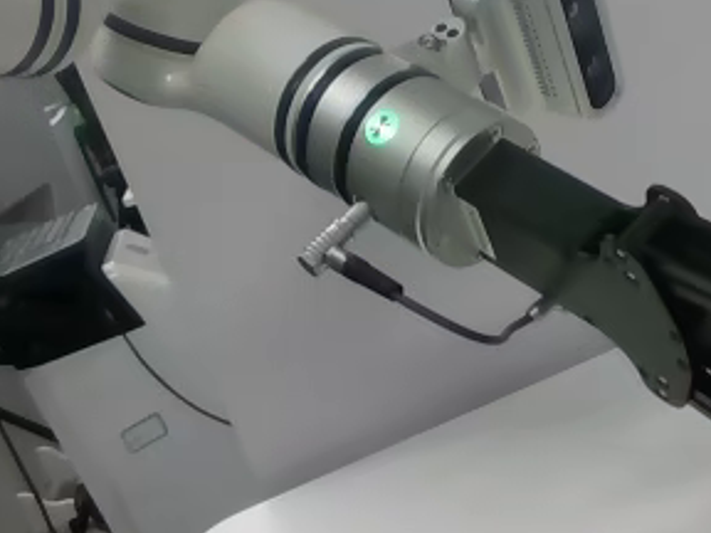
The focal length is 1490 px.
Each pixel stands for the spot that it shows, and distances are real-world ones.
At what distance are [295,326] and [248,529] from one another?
0.371 feet

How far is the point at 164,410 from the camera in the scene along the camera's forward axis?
1.837 meters

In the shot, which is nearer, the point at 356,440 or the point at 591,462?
the point at 591,462

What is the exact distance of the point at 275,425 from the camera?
86.4 centimetres

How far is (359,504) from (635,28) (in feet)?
1.007

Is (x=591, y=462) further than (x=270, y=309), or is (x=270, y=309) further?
(x=270, y=309)

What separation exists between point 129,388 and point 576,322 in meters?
1.050

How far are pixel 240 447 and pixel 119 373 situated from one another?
0.983 m

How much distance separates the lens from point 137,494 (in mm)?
1858

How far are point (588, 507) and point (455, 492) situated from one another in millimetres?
98

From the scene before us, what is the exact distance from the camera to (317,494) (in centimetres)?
83.6

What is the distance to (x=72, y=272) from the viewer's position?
180.8cm

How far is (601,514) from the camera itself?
2.171 ft

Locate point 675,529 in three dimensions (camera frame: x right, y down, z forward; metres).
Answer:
(0.132, 0.108, 0.619)

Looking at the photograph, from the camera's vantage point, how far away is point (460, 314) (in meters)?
0.862

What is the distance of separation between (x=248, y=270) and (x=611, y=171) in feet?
0.708

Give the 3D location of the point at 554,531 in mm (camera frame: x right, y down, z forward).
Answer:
(88, 117, 666)

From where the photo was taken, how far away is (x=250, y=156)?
0.829 m

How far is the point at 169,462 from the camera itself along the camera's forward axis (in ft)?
6.076

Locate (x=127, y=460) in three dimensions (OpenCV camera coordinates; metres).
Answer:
(-0.274, 0.233, 1.848)
